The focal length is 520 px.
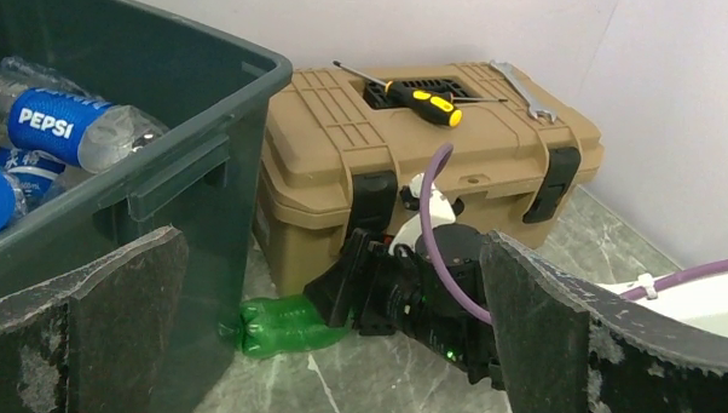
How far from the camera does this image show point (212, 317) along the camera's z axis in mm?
445

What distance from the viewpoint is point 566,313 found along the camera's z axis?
92 millimetres

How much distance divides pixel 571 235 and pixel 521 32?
0.334 m

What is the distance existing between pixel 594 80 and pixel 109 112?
2.773 feet

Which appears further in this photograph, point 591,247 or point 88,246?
point 591,247

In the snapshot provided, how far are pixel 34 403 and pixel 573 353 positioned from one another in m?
0.086

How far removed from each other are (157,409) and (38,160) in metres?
0.234

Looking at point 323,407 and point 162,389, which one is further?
point 323,407

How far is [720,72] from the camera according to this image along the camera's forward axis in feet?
2.503

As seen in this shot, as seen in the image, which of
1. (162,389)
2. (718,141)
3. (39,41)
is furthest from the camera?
(718,141)

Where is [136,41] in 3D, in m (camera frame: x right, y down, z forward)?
(-0.191, -0.138, 0.425)

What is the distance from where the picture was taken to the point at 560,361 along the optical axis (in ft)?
0.311

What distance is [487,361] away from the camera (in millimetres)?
434

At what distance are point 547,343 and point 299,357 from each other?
1.695ft

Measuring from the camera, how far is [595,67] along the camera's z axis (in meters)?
0.942

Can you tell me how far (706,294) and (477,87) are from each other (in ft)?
1.394

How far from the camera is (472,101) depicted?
66.8 centimetres

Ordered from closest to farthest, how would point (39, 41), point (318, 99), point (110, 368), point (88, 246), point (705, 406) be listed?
point (705, 406)
point (110, 368)
point (88, 246)
point (39, 41)
point (318, 99)

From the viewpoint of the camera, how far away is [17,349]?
2.95 inches

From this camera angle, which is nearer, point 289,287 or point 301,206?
point 301,206

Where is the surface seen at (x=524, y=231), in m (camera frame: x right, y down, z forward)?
(0.220, 0.034, 0.726)

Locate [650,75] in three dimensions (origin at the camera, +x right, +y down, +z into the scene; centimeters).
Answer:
(47.3, -21.6, 85.7)

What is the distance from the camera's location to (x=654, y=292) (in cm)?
36.6
